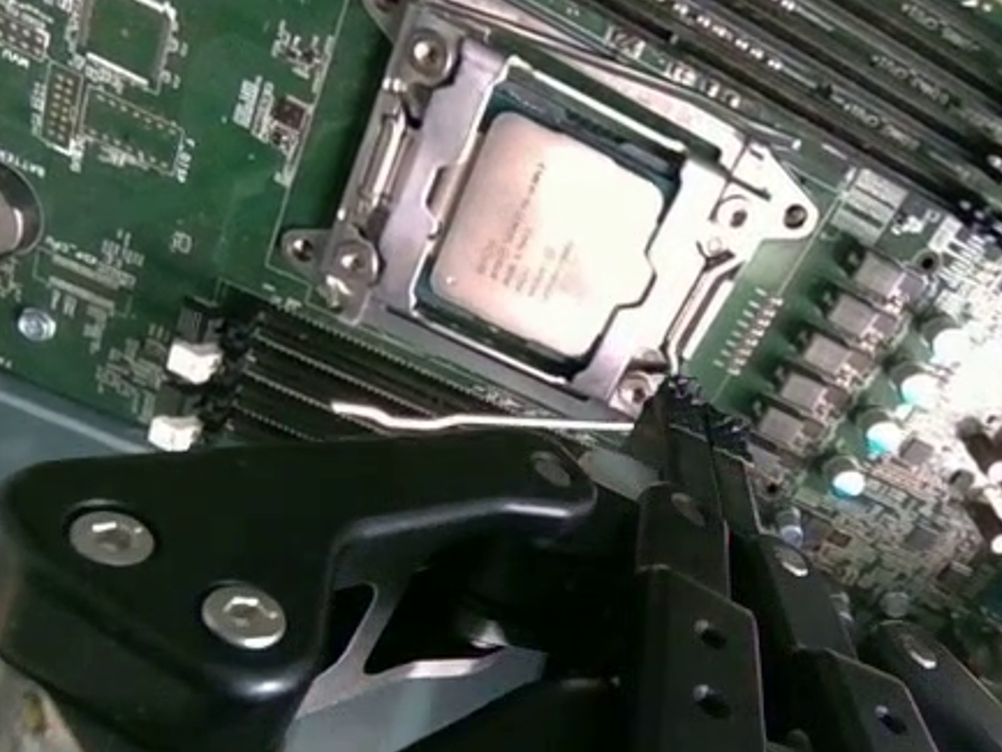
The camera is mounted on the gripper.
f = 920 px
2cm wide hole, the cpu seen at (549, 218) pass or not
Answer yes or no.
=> no
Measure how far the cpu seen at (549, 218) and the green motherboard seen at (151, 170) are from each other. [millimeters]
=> 87
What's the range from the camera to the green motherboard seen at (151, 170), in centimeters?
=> 19.7
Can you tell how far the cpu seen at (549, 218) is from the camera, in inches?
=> 7.6
